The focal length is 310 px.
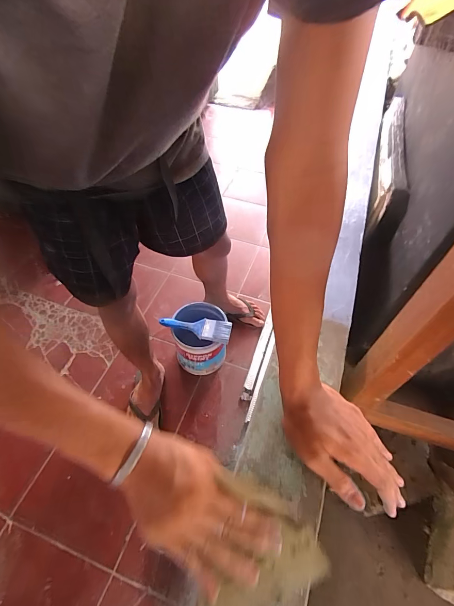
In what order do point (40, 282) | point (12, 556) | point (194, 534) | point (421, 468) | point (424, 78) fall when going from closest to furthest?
point (194, 534)
point (421, 468)
point (424, 78)
point (12, 556)
point (40, 282)

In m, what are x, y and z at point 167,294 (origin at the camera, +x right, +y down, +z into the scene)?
(-0.264, -0.038, 1.385)

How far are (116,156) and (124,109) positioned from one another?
0.181 ft

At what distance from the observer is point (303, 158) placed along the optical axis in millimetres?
256

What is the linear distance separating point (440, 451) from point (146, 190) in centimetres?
80.6

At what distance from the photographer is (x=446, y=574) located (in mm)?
510

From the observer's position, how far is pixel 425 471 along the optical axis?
0.60m

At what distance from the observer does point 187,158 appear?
0.52 meters

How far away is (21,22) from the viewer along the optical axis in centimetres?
16.0

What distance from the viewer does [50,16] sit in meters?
0.16

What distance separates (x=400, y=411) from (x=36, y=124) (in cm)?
62.4

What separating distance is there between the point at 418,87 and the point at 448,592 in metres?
1.01

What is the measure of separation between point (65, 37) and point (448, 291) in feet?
1.13

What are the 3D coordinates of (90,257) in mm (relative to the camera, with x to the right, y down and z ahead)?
(-239, -80, 547)

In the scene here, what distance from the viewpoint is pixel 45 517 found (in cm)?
85.9

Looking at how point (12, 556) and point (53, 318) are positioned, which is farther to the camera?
point (53, 318)

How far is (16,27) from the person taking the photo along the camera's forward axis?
16.0 cm

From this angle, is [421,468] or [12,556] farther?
[12,556]

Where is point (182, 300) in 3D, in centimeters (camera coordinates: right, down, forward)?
(-20.0, -1.3, 141.6)

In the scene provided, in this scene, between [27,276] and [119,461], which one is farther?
[27,276]

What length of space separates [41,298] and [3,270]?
228mm

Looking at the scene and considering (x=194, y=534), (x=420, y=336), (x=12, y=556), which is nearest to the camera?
(x=194, y=534)

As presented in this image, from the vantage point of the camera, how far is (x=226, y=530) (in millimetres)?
301
